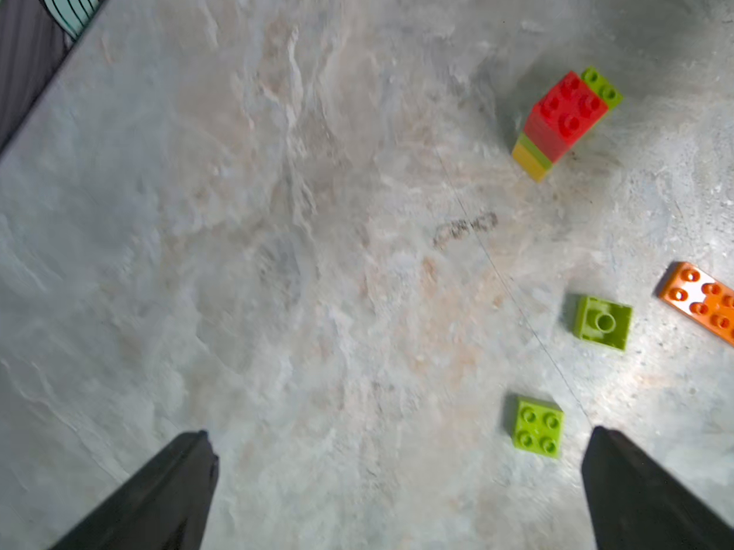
Not the length, the width: how wide is the lime green brick at <537, 434>? (Unit: cm) A rough figure will do.
3 centimeters
which of the joined green brick at <603, 317> and the red lego brick at <568, 111> does the camera see from farther away
The joined green brick
